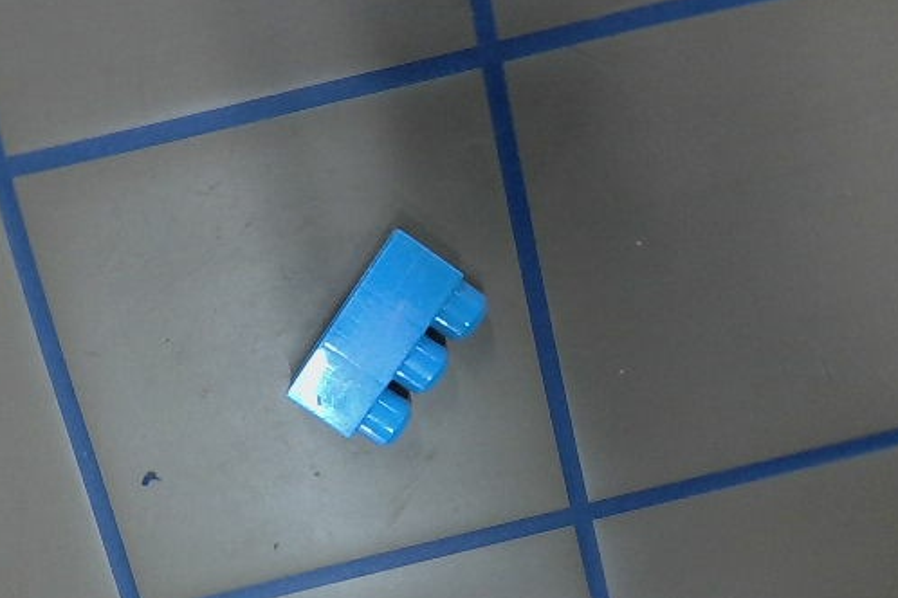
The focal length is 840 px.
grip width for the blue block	5.6 cm
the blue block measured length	9.2 cm
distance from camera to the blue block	38.4 cm
